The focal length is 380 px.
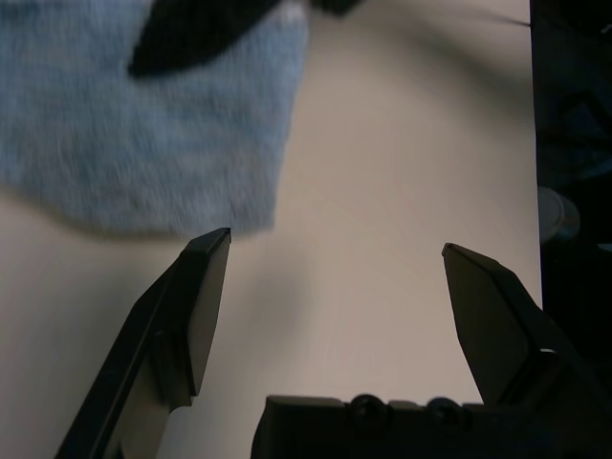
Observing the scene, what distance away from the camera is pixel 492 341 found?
0.095 m

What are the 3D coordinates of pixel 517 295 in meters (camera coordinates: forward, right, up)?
(0.092, 0.052, -0.016)

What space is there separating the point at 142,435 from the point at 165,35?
0.180 m

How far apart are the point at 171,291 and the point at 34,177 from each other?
0.493 feet

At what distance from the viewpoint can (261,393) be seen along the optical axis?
0.186 meters

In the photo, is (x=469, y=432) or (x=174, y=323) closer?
(x=469, y=432)

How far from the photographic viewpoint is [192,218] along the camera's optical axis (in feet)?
0.664

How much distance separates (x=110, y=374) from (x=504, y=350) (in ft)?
0.279

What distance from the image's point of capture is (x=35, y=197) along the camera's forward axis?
0.615 ft

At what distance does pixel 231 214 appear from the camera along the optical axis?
211 mm

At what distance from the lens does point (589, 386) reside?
70 millimetres

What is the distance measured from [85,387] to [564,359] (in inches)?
7.03

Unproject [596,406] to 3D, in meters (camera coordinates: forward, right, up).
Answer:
(0.069, 0.054, -0.032)

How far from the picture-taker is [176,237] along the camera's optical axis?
198mm

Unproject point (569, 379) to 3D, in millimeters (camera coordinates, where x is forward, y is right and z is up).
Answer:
(74, 52, -29)

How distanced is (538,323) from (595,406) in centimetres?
1.9

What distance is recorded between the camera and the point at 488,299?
9.8 cm

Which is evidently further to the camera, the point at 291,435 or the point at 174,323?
the point at 174,323

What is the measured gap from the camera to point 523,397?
0.276 ft
